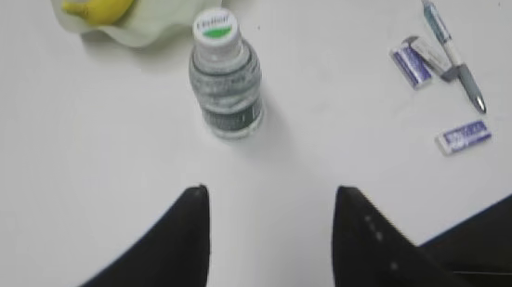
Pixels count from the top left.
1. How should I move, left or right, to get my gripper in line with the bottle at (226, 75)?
Left.
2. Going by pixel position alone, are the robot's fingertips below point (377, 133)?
Yes.
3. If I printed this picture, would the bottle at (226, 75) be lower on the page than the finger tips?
No.
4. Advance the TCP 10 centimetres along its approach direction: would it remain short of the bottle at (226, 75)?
Yes.
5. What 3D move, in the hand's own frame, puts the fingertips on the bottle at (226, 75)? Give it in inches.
1.2 inches left, 1.2 inches down and 8.7 inches forward.
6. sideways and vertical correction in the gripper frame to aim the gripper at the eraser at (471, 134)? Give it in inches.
7.7 inches right and 4.5 inches down.
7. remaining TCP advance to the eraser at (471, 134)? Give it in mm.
298 millimetres.
